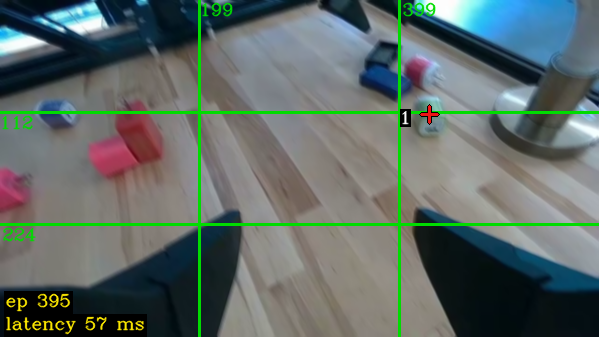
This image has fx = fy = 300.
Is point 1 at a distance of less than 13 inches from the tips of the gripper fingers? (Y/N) Y
